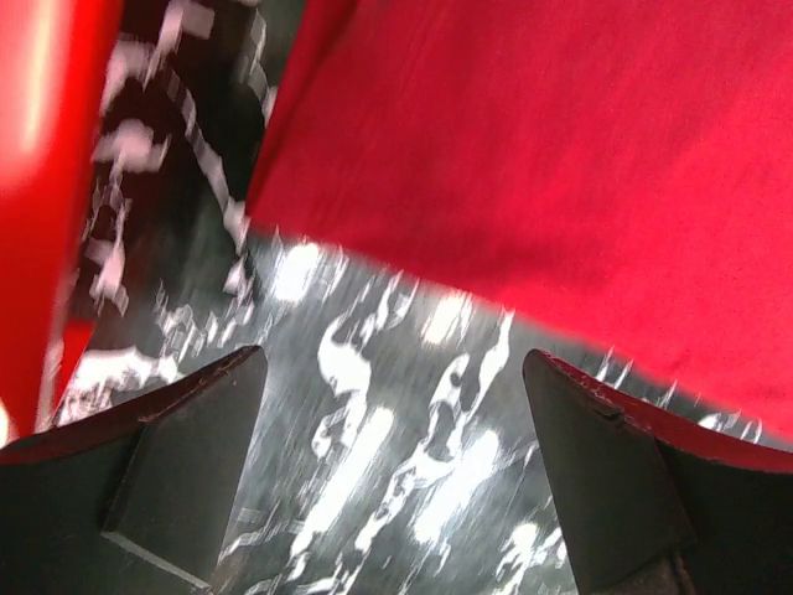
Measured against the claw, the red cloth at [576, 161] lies right.
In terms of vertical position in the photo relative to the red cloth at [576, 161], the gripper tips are further down.
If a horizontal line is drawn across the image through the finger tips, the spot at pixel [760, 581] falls below it.
